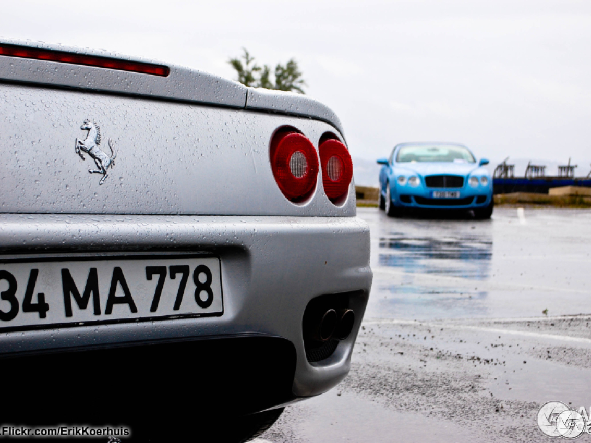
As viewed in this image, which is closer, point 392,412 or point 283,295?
point 283,295

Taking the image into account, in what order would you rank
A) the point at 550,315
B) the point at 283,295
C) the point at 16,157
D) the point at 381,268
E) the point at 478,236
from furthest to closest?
1. the point at 478,236
2. the point at 381,268
3. the point at 550,315
4. the point at 283,295
5. the point at 16,157

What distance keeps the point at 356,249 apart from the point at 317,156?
324mm

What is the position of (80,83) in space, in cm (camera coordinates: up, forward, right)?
(35, 187, -55)

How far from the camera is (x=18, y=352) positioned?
1689 mm

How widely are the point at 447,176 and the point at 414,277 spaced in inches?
275

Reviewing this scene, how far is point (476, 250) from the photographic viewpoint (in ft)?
29.4

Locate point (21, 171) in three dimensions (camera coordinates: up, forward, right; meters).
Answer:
(0.12, 1.75, -0.65)

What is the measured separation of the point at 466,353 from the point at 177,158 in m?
2.45

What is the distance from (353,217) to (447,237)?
27.4 ft

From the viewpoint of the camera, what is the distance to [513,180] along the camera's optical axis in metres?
48.9

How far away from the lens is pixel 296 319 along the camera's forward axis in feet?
7.02

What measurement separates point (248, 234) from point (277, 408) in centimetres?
64

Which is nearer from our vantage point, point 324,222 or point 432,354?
point 324,222

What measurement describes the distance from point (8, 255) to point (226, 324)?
593 millimetres

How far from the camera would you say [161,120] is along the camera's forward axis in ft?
6.60

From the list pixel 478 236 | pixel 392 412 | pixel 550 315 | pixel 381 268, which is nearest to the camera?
pixel 392 412

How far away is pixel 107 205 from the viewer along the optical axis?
6.07 feet

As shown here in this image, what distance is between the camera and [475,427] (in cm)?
282

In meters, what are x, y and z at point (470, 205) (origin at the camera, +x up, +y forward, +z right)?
(0.29, 13.60, 3.25)

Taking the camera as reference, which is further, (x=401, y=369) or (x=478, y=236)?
(x=478, y=236)

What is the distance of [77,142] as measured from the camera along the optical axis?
6.00 feet

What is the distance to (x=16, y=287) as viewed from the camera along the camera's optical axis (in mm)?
1716
